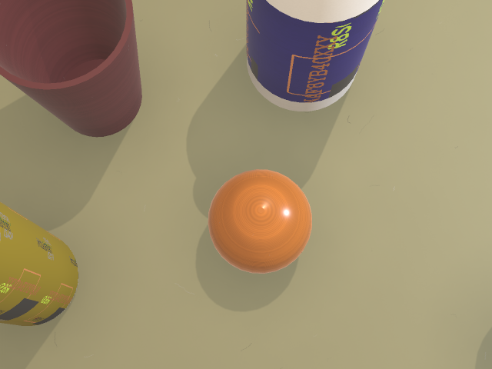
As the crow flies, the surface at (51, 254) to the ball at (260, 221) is 104 mm.
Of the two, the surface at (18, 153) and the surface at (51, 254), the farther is the surface at (18, 153).
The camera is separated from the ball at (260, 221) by 337 mm.
